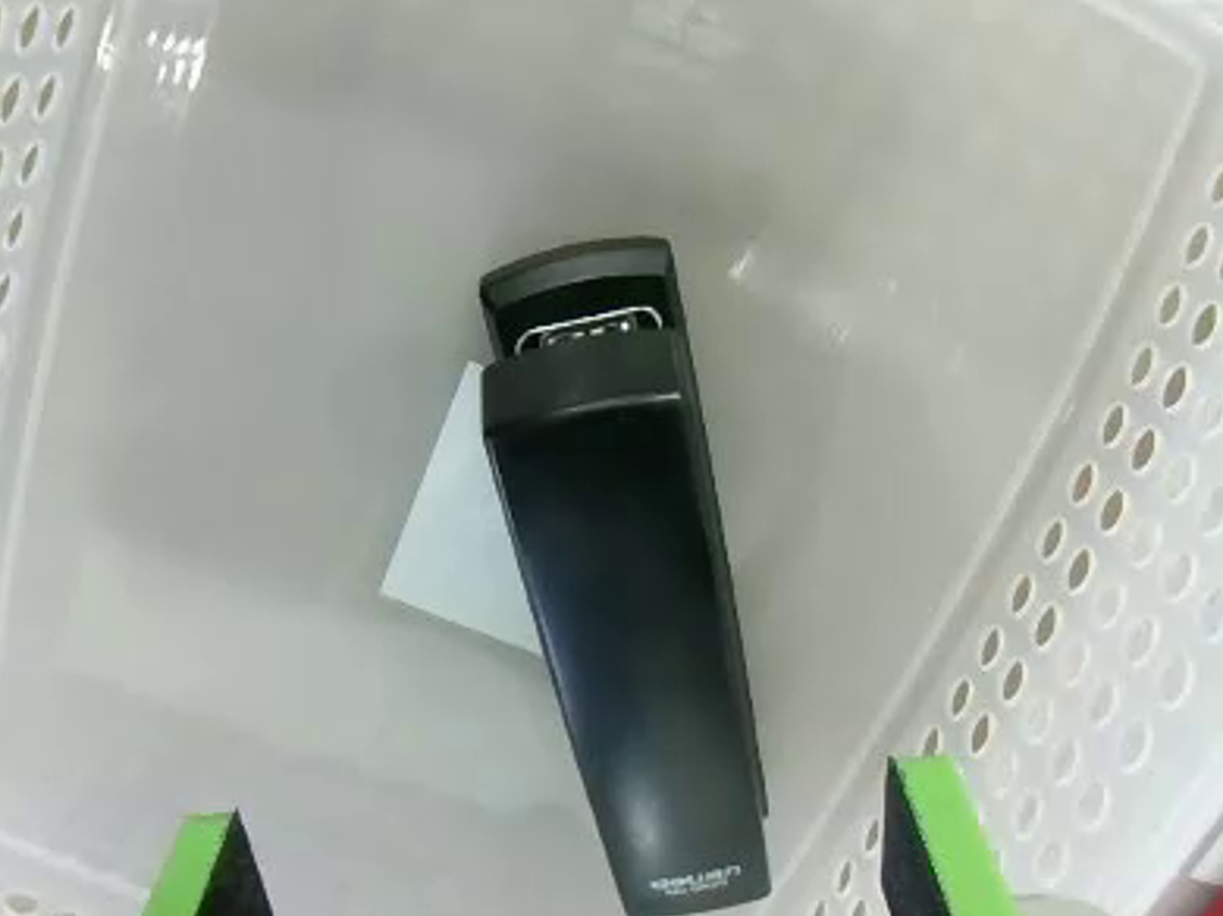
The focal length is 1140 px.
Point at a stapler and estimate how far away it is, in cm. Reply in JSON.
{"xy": [622, 613], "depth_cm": 16.1}
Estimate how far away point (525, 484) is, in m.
0.152
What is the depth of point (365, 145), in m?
0.186
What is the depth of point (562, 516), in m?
0.154
